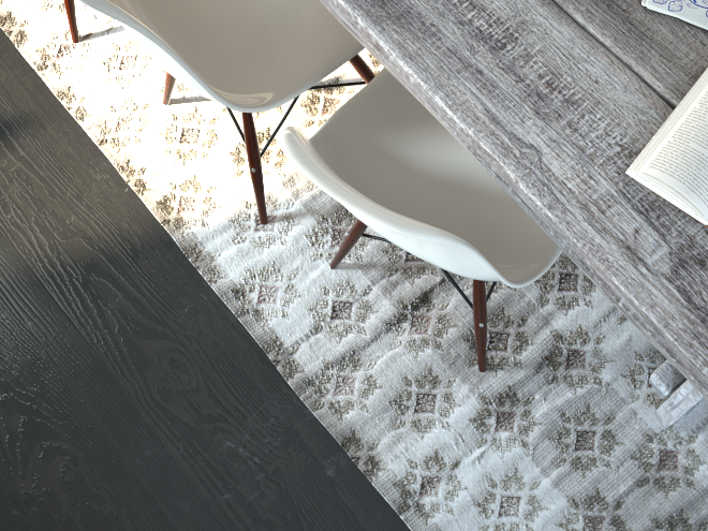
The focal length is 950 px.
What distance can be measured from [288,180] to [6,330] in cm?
68

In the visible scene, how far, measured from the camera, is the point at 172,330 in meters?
2.03

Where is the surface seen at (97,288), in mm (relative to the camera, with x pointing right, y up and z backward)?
(-554, -49, -2079)

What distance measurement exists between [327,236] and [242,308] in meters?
0.24

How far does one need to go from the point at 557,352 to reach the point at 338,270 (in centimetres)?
49

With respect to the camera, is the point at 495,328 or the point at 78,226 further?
the point at 78,226

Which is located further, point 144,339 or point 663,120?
point 144,339

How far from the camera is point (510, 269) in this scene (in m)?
1.54

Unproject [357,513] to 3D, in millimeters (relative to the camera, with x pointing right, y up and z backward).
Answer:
(7, -489, -1863)

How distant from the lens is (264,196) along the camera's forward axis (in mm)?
2031

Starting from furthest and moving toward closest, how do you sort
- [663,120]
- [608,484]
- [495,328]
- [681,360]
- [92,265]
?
1. [92,265]
2. [495,328]
3. [608,484]
4. [663,120]
5. [681,360]

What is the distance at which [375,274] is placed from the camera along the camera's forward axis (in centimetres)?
203

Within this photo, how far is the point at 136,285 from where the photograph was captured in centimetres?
207

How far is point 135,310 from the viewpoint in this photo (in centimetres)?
205

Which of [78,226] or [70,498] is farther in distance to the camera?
[78,226]

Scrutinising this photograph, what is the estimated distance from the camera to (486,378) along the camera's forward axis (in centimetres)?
193

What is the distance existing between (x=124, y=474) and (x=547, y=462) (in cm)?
85

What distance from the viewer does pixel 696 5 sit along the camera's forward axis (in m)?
1.29

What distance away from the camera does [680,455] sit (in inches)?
72.3

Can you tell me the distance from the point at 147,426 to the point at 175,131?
68 cm

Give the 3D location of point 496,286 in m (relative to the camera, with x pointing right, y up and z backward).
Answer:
(0.30, -0.05, -1.99)

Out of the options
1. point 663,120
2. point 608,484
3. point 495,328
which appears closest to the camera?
point 663,120

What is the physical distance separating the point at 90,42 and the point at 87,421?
91cm
